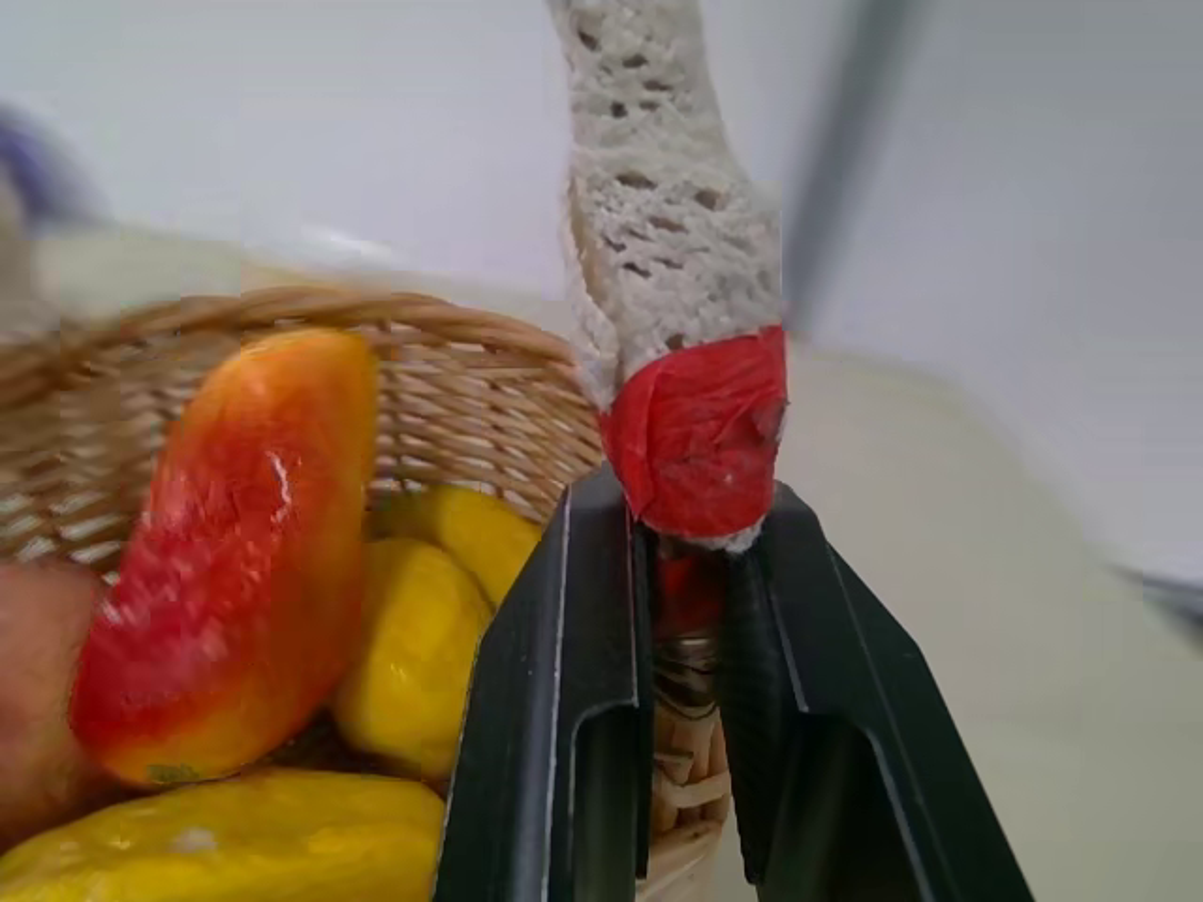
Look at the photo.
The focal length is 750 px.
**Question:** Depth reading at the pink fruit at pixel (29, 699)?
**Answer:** It's about 15.5 cm away.

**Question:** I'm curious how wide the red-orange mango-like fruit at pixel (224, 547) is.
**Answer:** 5.0 cm, roughly.

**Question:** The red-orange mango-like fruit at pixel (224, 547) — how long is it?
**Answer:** 10.6 cm or so.

